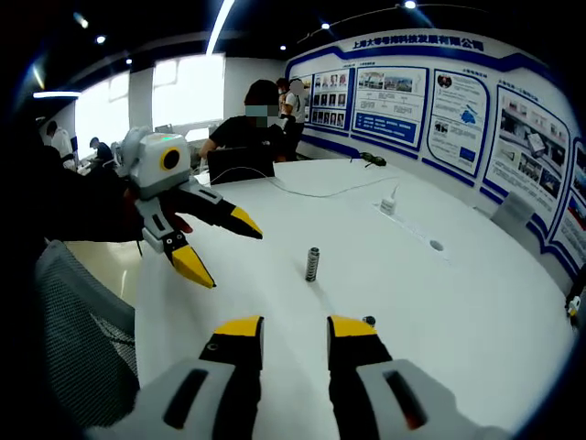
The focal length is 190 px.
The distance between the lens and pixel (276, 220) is 42.1 cm.
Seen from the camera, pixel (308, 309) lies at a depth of 23.9 cm.
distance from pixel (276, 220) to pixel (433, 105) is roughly 222.0 cm
